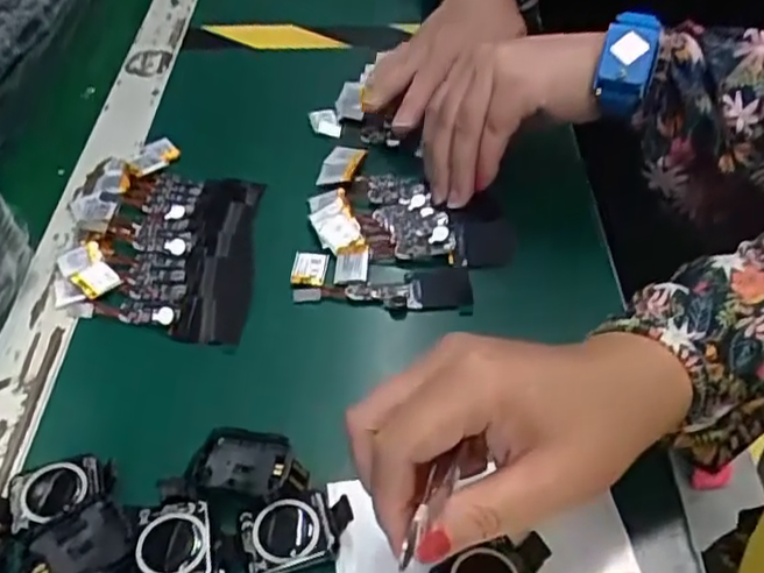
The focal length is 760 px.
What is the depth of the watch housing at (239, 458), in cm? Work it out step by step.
Endpoints: (189, 462), (309, 481)
Real span ≈ 5.5 cm
Span in pixels = sqrt((309 - 189)^2 + (481 - 462)^2) = 121 px
Distance from the camera = focal length * real span / span in pixels = 760 * 5.5 / 121 = 34.5 cm
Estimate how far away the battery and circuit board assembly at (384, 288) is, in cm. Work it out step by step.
Endpoints: (290, 276), (473, 295)
Real span ≈ 10.6 cm
Span in pixels = sqrt((473 - 290)^2 + (295 - 276)^2) = 184 px
Distance from the camera = focal length * real span / span in pixels = 760 * 10.6 / 184 = 43.8 cm
